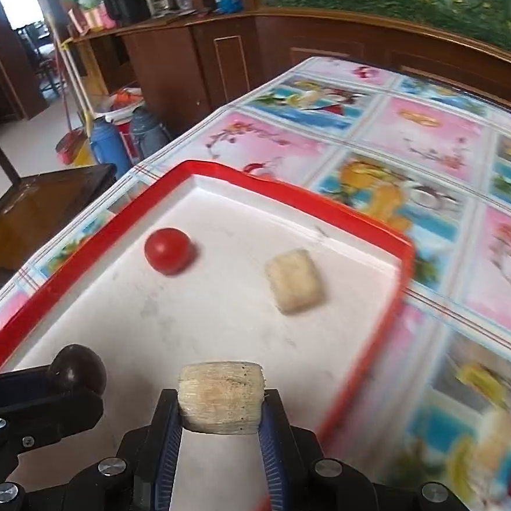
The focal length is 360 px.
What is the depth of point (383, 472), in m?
0.154
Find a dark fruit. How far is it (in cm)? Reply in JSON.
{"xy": [77, 372], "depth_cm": 14.2}
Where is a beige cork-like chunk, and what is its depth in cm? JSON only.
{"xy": [222, 396], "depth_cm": 10.7}
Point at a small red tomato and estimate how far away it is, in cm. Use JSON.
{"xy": [168, 250], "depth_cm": 23.2}
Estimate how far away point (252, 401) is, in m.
0.106
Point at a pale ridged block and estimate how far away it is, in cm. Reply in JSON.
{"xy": [295, 281], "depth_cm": 19.2}
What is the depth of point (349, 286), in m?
0.217
